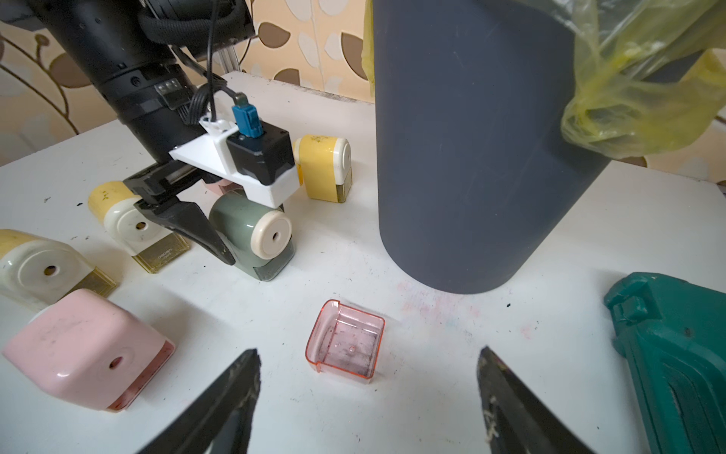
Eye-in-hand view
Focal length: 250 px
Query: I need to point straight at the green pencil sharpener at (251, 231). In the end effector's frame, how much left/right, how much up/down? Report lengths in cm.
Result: The sideways and vertical offset from the gripper's axis to the green pencil sharpener at (251, 231) is 11.3 centimeters left and 2.6 centimeters down.
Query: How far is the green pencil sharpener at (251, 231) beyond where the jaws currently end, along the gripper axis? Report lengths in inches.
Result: The axial distance from the jaws to the green pencil sharpener at (251, 231) is 5.8 inches.
